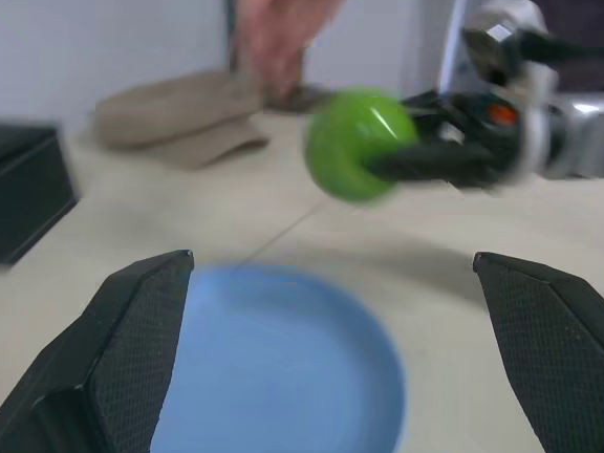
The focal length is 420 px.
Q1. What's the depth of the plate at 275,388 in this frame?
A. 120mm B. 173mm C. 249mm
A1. C. 249mm

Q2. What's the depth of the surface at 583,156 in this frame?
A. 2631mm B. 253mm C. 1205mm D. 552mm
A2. B. 253mm

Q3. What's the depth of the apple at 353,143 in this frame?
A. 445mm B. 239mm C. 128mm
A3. B. 239mm

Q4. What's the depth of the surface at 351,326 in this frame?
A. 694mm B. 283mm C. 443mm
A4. B. 283mm

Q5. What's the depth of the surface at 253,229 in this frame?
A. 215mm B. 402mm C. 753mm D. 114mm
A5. B. 402mm

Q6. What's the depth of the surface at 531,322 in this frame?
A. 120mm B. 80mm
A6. B. 80mm

